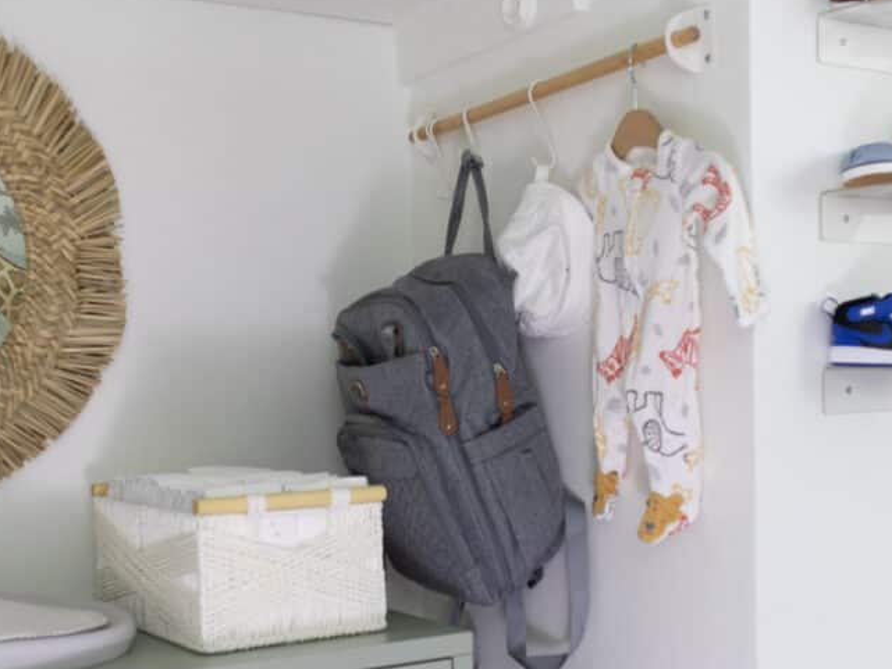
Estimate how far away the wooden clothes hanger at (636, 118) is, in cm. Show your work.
Edges: (637, 47), (617, 158)
True span ≈ 15.6 cm
Apparent span = √((637 - 617)² + (158 - 47)²) = 113 px
Focal length ≈ 1250 px
Depth = focal length × true span / apparent span = 1250 × 15.6 / 113 = 172.6 cm
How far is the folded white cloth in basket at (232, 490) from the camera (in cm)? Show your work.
Edges: (93, 487), (370, 487)
True span ≈ 38.5 cm
Apparent span = 370 - 93 = 277 px
Depth = focal length × true span / apparent span = 1250 × 38.5 / 277 = 173.7 cm
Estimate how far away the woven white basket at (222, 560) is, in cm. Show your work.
Edges: (96, 563), (384, 560)
True span ≈ 38.6 cm
Apparent span = √((384 - 96)² + (563 - 560)²) = 288 px
Depth = focal length × true span / apparent span = 1250 × 38.6 / 288 = 167.5 cm
